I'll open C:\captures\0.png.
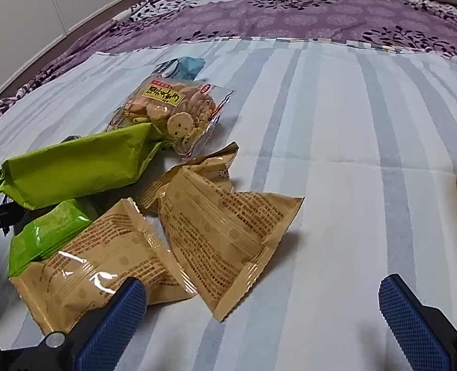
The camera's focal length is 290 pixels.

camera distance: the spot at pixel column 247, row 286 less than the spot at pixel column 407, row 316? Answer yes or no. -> No.
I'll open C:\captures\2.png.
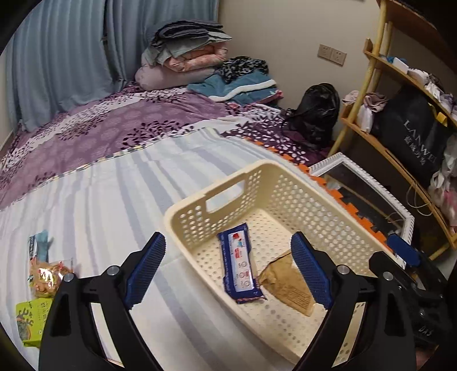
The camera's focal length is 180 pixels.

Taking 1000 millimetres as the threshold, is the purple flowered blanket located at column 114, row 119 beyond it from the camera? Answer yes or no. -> No.
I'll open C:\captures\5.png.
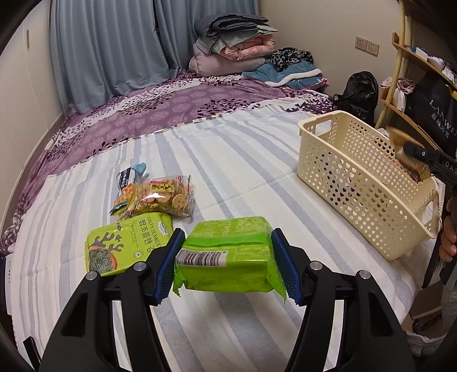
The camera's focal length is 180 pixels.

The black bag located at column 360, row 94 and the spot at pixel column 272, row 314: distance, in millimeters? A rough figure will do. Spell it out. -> One thousand twenty-four millimetres.
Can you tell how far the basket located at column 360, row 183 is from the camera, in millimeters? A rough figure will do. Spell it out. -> One hundred ninety millimetres.
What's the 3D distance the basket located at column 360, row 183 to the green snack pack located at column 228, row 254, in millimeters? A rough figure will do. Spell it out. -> Two hundred eleven millimetres.
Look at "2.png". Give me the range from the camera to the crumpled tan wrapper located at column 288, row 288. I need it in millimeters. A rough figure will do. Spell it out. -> Two hundred two millimetres.
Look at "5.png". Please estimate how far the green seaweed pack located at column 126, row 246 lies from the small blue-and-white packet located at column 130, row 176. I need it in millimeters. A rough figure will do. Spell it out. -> One hundred fifty-seven millimetres.
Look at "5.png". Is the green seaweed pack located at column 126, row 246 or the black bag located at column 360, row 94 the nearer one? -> The green seaweed pack.
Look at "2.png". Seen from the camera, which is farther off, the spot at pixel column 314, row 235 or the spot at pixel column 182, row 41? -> The spot at pixel column 182, row 41.
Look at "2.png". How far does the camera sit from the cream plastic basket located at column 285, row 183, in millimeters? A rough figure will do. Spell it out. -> Two hundred sixty-four millimetres.
